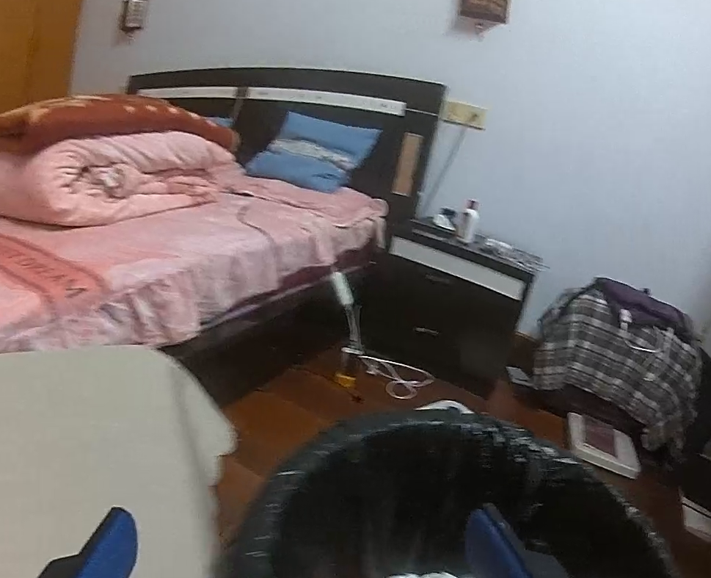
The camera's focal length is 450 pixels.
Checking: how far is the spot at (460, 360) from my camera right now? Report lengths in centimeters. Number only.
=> 148.3
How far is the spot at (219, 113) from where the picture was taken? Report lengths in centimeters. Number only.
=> 207.7
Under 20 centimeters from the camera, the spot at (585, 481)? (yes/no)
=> No.
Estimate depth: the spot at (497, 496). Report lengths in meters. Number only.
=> 0.347
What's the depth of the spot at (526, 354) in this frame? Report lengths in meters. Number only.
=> 1.709
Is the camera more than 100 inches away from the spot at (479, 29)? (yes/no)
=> No.
